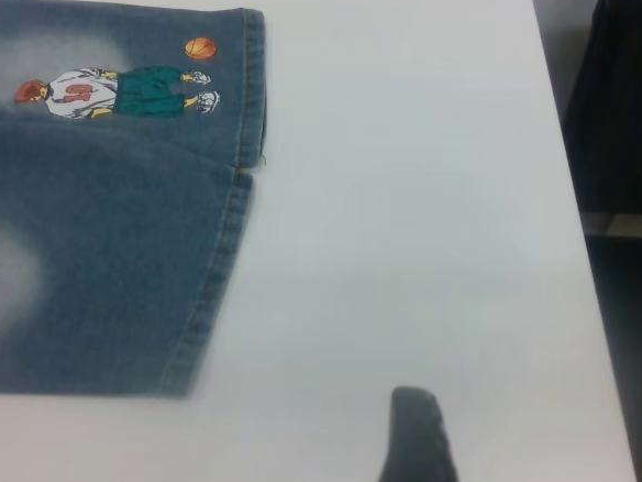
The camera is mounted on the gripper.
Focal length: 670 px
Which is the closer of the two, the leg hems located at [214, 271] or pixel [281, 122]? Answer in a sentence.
In the depth comparison of the leg hems located at [214, 271] and pixel [281, 122], the closer one is the leg hems located at [214, 271].

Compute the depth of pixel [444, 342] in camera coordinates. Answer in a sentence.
The camera depth at pixel [444, 342] is 44.1 cm.

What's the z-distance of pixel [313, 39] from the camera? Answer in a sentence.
The depth of pixel [313, 39] is 60.4 cm.

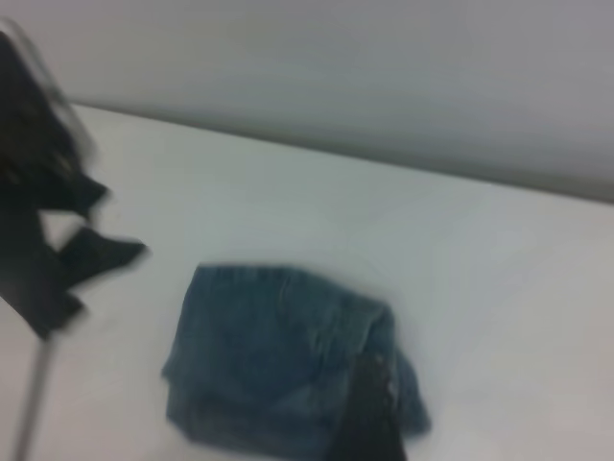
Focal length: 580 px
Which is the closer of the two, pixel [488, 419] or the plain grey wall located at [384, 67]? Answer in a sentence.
In the depth comparison of pixel [488, 419] and the plain grey wall located at [384, 67], the closer one is pixel [488, 419].

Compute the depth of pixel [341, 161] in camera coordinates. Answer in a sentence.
The camera depth at pixel [341, 161] is 78.9 cm.

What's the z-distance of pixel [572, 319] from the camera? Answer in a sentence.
The depth of pixel [572, 319] is 62.0 cm.

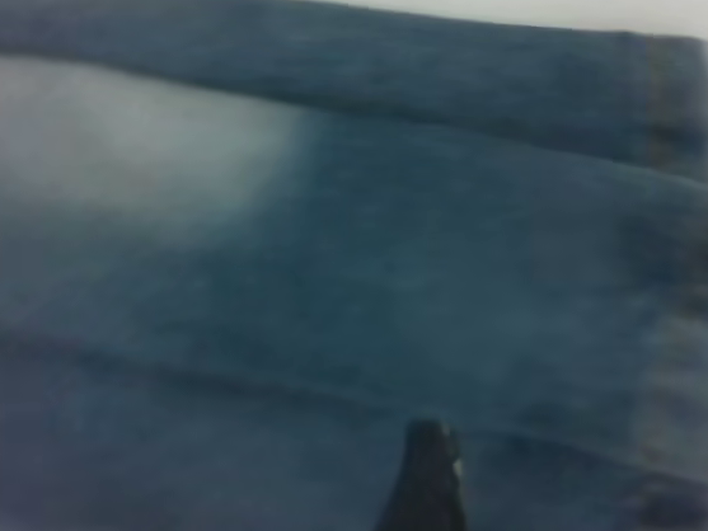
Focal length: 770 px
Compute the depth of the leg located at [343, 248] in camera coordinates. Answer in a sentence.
The camera depth at the leg located at [343, 248] is 23.2 cm.

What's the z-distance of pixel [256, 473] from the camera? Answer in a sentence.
The depth of pixel [256, 473] is 21.3 cm.

